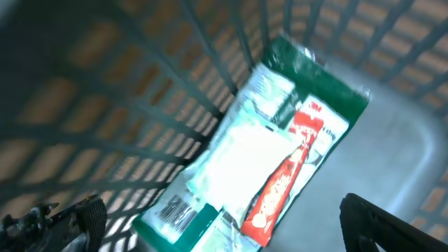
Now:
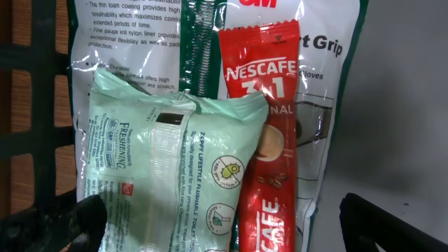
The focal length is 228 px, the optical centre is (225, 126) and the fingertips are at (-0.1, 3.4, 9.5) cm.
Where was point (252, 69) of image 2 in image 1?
[302, 128]
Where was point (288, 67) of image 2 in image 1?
[314, 133]
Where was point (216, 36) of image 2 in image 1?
[295, 112]
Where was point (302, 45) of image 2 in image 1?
[322, 129]
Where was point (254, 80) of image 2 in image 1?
[301, 132]
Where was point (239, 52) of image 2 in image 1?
[300, 121]
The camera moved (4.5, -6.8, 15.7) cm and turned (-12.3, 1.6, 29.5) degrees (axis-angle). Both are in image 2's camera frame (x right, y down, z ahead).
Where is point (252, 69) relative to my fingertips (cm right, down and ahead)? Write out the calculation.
Same point in image 1: (302, 128)
Lens distortion: small, but the point shifts too little to triangulate reliably
Estimated depth ≈ 9.4 cm
Right of the camera = (x − centre x) × depth ÷ focal length = (252 − 225) × 9.4 ÷ 228 = 1.1 cm
Down from the camera = (y − centre y) × depth ÷ focal length = (69 − 126) × 9.4 ÷ 228 = -2.4 cm
From the fingertips = (right, down, depth) − fingertips = (1.1, -2.4, 9.4) − (-0.1, 3.4, 9.5) = (1.2, -5.8, -0.1) cm
Between the fingers? no
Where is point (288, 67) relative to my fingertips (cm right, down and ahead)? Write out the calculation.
Same point in image 1: (314, 133)
Lens distortion: small
Corrected for the turn = (314, 133) rotated by (12.3, -1.6, -29.5) degrees = (289, 41)
Parallax in y = 41 − 67 = -26 px
Pixels from centre = 41 − 126 = -85 px
Depth = (focal length × move down − pixels from centre × move ahead) ÷ parallax = (228 × (-6.8) − (-85) × 15.7) ÷ (-26) = (-1550.4 − (-1334.5)) ÷ (-26) = -215.9 ÷ (-26) = 8.3 cm
Right of the camera = (x − centre x) × depth ÷ focal length = (288 − 225) × 8.3 ÷ 228 = 2.3 cm
Down from the camera = (y − centre y) × depth ÷ focal length = (67 − 126) × 8.3 ÷ 228 = -2.1 cm
From the fingertips = (right, down, depth) − fingertips = (2.3, -2.1, 8.3) − (-0.1, 3.4, 9.5) = (2.4, -5.5, -1.2) cm
Between the fingers? no
